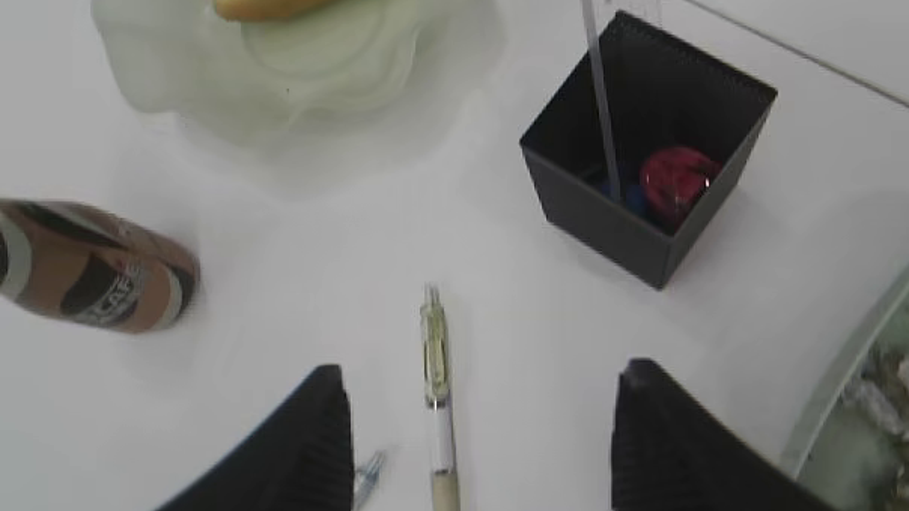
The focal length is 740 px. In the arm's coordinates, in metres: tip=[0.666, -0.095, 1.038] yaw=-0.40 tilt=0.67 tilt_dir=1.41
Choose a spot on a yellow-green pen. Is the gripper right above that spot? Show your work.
Yellow-green pen: pixel (438, 454)
Spot straight below the gripper: (564, 389)
Error right in the picture ≈ -0.063 m
Error up in the picture ≈ -0.031 m
Picture right, in the arm's axes = (cos(yaw), sin(yaw)) = (cos(-0.40), sin(-0.40)) = (0.921, -0.389)
Picture up, in the arm's axes = (-sin(yaw), cos(yaw)) = (0.389, 0.921)
Move = error right · picture right + error up · picture up = -0.063 · (0.921, -0.389) + (-0.031) · (0.389, 0.921) = (-0.070, -0.004) m
New position = tip + move = (0.666, -0.095) + (-0.070, -0.004) = (0.596, -0.099) m
Distance to move = √((-0.070)² + (-0.004)²) = 0.070 m
Lined up (within 0.02 m)? 0.070 ≥ 0.02, so no
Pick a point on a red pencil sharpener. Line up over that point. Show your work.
Red pencil sharpener: pixel (680, 176)
Spot straight below the gripper: (564, 389)
Error right in the picture ≈ 0.062 m
Error up in the picture ≈ 0.102 m
Picture right, in the arm's axes = (cos(yaw), sin(yaw)) = (cos(-0.40), sin(-0.40)) = (0.921, -0.389)
Picture up, in the arm's axes = (-sin(yaw), cos(yaw)) = (0.389, 0.921)
Move = error right · picture right + error up · picture up = 0.062 · (0.921, -0.389) + 0.102 · (0.389, 0.921) = (0.097, 0.070) m
New position = tip + move = (0.666, -0.095) + (0.097, 0.070) = (0.763, -0.025) m
Distance to move = √(0.097² + 0.070²) = 0.120 m
Lined up already (within 0.02 m)? 0.120 ≥ 0.02, so no
